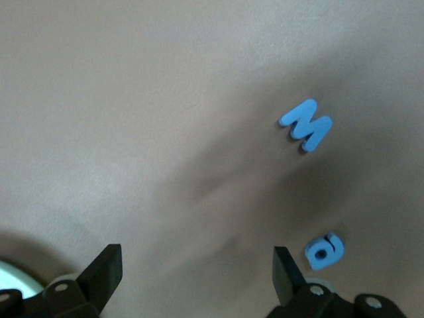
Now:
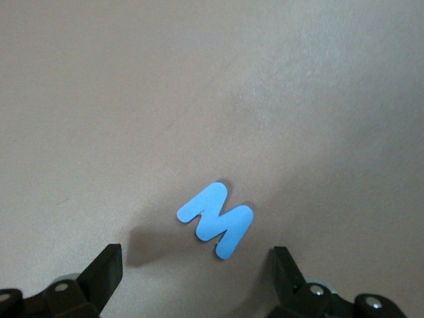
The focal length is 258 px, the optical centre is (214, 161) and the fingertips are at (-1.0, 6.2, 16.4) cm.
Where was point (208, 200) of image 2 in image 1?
[303, 111]
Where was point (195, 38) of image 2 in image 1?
out of view
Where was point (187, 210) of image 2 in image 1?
[288, 118]
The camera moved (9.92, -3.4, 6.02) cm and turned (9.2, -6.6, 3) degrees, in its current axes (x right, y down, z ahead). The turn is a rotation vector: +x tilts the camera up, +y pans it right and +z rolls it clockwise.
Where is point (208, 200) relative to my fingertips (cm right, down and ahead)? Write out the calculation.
Match in image 1: (303, 111)
Lens distortion: small
With the camera's turn undone = (303, 111) rotated by (-9.2, 6.6, -3) degrees = (334, 146)
Parallax in x = 334 - 208 = 126 px
Pixels from centre = 334 - 214 = 120 px
Depth = (focal length · move right - pixels from centre · move ahead) / parallax = (258 · 9.92 - 120 · 6.02) / 126 = (2559.36 - 722.4) / 126 = 1836.96 / 126 = 14.6 cm
Right of the camera = (x - centre x) · depth / focal length = (208 - 214) · 14.6 / 258 = -0.3 cm
Down from the camera = (y - centre y) · depth / focal length = (200 - 161) · 14.6 / 258 = 2.2 cm
Offset = (right, down, depth) - fingertips = (-0.3, 2.2, 14.6) - (-1.0, 6.2, 16.4) = (0.7, -4.0, -1.8) cm
Would the fingertips close on that exact spot? no
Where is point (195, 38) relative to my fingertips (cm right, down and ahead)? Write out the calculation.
Match in image 1: out of view, so can't triangulate
Depth ≈ 15.8 cm
Right of the camera = (x - centre x) · depth / focal length = (195 - 214) · 15.8 / 258 = -1.2 cm
Down from the camera = (y - centre y) · depth / focal length = (38 - 161) · 15.8 / 258 = -7.5 cm
Offset = (right, down, depth) - fingertips = (-1.2, -7.5, 15.8) - (-1.0, 6.2, 16.4) = (-0.2, -13.7, -0.6) cm
Would the fingertips close on that exact spot? no
